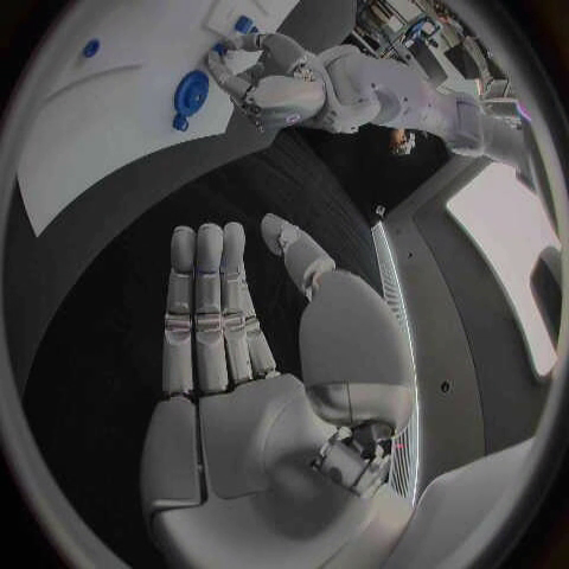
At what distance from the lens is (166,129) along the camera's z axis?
6.44 inches

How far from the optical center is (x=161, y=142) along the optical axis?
0.565ft

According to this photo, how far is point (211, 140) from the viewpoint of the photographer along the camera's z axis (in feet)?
0.98

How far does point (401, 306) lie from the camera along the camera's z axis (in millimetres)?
1757

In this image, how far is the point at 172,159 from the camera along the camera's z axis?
227mm

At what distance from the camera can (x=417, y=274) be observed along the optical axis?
1.64m

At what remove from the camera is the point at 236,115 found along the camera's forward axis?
12.02 inches

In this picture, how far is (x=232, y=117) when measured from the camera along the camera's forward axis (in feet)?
0.99
